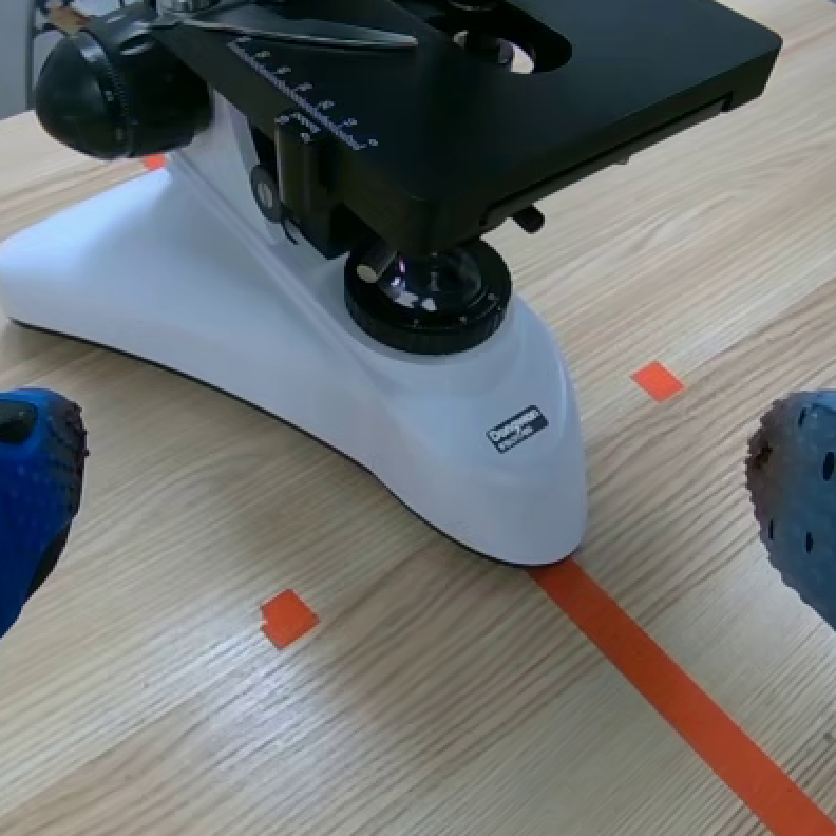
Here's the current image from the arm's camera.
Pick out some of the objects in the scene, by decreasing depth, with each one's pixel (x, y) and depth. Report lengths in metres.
- orange tape: [655, 378]; 0.404 m
- orange tape: [288, 619]; 0.324 m

